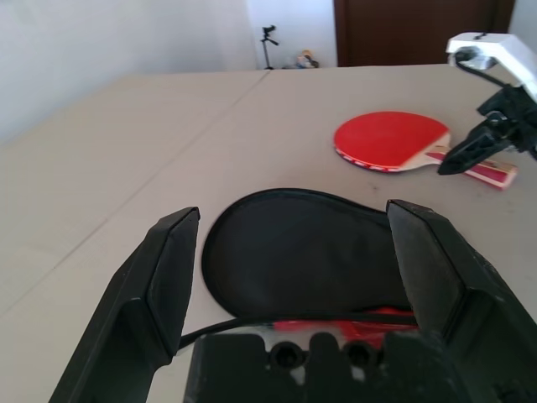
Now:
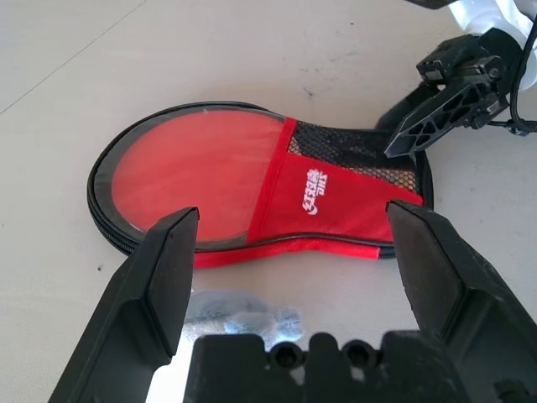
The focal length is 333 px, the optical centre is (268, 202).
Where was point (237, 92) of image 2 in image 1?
[308, 183]
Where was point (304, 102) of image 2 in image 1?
[368, 191]
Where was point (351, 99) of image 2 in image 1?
[412, 188]
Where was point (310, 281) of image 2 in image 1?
hidden
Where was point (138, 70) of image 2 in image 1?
[224, 163]
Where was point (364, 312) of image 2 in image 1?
hidden
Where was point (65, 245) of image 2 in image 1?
hidden
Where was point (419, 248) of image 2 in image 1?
on the gripper
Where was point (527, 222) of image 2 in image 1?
out of view
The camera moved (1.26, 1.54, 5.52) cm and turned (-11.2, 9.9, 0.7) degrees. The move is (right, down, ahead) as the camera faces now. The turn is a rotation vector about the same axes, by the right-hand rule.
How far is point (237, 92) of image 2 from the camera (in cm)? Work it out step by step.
Match in image 1: (308, 183)
Lens distortion: small
Without the rotation = (308, 183) rotated by (11.2, -9.9, -0.7) degrees = (250, 116)
Disparity in y = 116 - 92 = 24 px
Pixels from centre = 116 - 202 = -86 px
Depth = (focal length * move down - pixels from centre * move ahead) / disparity = (333 * 1.54 - (-86) * 5.52) / 24 = (512.82 - (-474.72)) / 24 = 987.54 / 24 = 41.1 cm
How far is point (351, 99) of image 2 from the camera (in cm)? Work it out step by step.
Match in image 1: (412, 188)
Lens distortion: small
Without the rotation = (412, 188) rotated by (11.2, -9.9, -0.7) degrees = (350, 123)
Disparity in y = 123 - 99 = 24 px
Pixels from centre = 123 - 202 = -79 px
Depth = (focal length * move down - pixels from centre * move ahead) / disparity = (333 * 1.54 - (-79) * 5.52) / 24 = (512.82 - (-436.08)) / 24 = 948.9 / 24 = 39.5 cm
